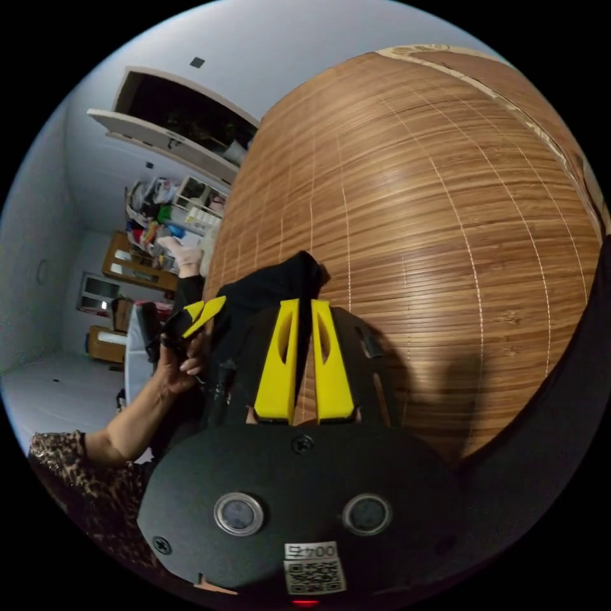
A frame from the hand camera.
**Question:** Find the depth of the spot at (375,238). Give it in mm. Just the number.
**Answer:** 197

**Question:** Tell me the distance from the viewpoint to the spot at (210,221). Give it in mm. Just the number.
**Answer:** 2153

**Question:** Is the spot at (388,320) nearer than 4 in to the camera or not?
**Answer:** no

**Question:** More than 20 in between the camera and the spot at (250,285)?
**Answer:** no

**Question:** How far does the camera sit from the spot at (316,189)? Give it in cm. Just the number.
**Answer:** 28.1

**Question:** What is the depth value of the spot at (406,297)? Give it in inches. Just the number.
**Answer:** 6.5

